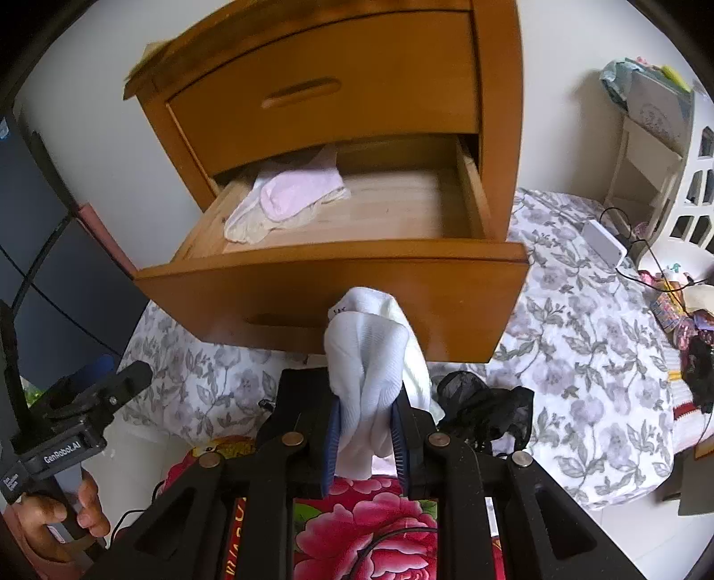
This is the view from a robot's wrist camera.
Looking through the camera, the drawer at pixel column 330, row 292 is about 8 inches away.
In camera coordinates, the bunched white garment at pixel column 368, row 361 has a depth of 5 inches.
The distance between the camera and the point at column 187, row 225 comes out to 36 inches.
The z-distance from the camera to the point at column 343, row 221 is 14 inches.
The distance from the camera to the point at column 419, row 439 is 3 inches.
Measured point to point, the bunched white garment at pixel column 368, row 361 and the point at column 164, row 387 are 23 inches apart.
